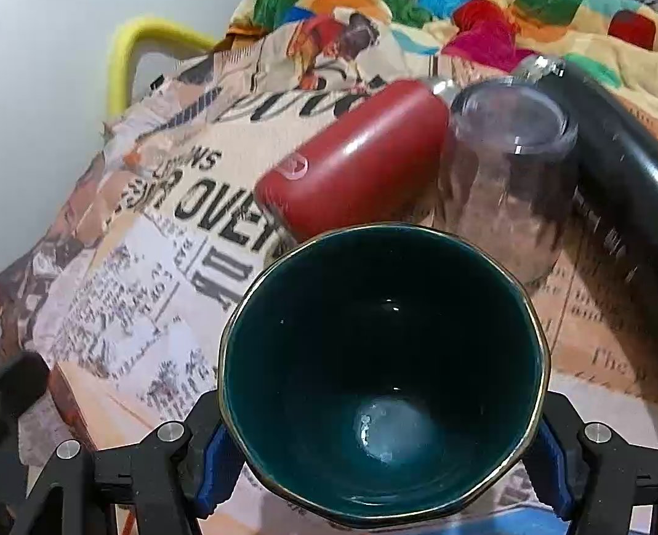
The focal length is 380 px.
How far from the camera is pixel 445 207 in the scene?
169 mm

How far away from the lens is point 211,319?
0.223 m

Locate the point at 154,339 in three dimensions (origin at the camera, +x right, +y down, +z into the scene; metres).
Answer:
(-0.116, 0.047, 0.230)

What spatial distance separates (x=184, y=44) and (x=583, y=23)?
1.292 m

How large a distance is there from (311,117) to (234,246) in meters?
0.128

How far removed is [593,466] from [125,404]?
0.247 m

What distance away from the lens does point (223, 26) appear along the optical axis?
1.313 m

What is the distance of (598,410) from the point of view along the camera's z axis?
0.134m

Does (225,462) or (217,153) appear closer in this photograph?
(225,462)

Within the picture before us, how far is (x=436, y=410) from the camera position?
0.371 feet

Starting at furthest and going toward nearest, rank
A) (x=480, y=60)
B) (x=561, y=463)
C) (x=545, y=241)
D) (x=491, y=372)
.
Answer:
(x=480, y=60) → (x=545, y=241) → (x=491, y=372) → (x=561, y=463)

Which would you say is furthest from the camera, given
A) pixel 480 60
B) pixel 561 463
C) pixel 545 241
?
pixel 480 60

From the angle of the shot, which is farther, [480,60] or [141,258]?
[480,60]

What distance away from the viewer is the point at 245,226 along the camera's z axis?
254 millimetres

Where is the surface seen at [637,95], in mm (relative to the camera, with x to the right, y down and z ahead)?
(391, -226, 334)

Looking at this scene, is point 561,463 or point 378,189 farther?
point 378,189

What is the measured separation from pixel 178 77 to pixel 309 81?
371mm

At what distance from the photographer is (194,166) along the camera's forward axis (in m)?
0.310

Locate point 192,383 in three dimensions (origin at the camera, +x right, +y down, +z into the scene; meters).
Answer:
(-0.080, 0.067, 0.204)

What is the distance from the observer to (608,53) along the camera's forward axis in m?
0.372

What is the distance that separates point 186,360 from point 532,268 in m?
0.199

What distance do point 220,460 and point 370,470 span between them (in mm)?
49

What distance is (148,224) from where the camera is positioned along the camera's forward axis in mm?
291
